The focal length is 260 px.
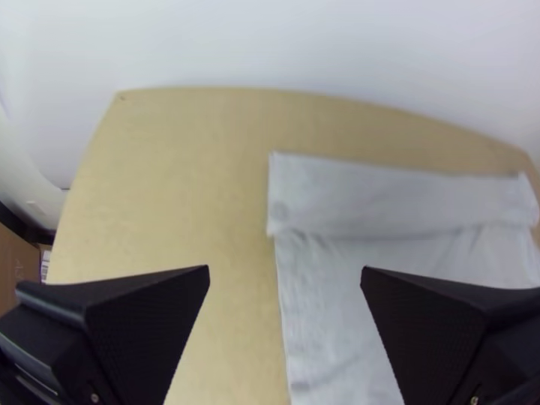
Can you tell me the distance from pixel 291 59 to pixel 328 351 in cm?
45.7

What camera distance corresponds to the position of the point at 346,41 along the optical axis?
38.1 cm

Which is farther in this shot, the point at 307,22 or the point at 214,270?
the point at 307,22

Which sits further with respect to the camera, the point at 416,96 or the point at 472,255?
the point at 416,96

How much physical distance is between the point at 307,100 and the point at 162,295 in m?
0.458

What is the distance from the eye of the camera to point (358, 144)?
1.358ft

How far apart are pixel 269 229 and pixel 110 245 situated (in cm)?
20.3

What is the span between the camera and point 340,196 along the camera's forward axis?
0.352 metres

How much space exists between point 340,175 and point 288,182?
0.081 metres

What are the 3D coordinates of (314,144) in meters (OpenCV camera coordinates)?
(0.070, -0.092, 0.398)

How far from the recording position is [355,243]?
12.47 inches

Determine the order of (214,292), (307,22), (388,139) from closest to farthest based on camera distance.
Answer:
(214,292), (307,22), (388,139)

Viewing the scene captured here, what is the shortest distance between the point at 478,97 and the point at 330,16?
0.438 m

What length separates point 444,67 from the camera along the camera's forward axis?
401mm

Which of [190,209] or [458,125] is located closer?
[190,209]

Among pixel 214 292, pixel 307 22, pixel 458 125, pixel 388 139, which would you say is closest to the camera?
pixel 214 292

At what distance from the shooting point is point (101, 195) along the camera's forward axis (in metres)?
0.309

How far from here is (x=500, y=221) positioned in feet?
1.220

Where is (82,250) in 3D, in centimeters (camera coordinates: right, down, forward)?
(-24.2, 6.0, 26.6)

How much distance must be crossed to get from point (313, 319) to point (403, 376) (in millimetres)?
211

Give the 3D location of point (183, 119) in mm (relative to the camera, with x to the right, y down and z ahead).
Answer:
(-144, -136, 396)

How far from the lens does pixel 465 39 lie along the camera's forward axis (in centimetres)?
33.0

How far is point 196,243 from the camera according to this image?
294 millimetres
